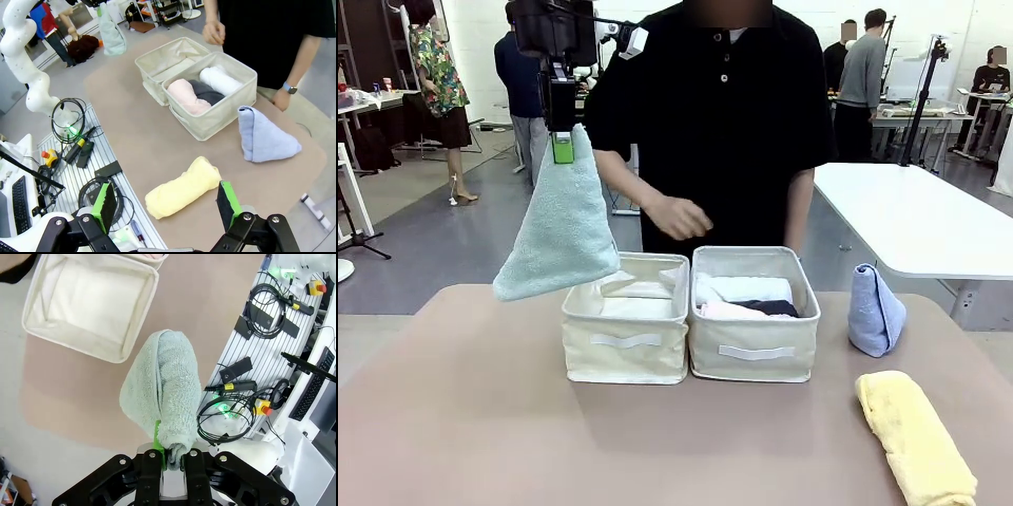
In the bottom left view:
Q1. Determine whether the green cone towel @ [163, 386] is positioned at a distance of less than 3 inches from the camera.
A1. no

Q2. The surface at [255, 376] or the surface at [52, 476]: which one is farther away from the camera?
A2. surface at [52, 476]

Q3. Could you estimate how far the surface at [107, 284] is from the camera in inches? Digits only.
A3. 17.3

